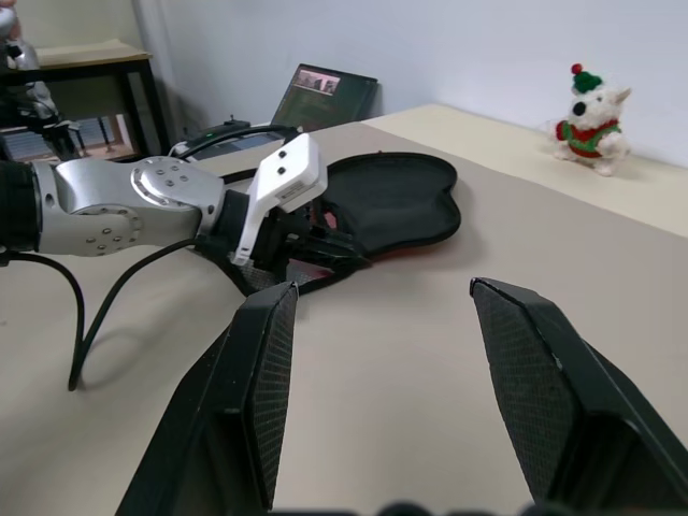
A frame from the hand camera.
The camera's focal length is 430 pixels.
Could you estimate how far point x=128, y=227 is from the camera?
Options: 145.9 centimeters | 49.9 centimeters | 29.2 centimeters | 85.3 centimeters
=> 29.2 centimeters
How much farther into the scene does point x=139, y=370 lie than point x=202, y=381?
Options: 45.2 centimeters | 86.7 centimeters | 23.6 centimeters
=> 23.6 centimeters
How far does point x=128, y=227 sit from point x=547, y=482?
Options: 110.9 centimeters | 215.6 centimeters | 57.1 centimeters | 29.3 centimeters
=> 29.3 centimeters
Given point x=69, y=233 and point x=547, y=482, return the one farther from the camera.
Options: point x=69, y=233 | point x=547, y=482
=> point x=69, y=233
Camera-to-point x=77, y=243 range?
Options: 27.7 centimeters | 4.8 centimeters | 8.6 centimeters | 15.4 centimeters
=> 27.7 centimeters
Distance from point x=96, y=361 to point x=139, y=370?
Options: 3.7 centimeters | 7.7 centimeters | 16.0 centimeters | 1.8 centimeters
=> 3.7 centimeters
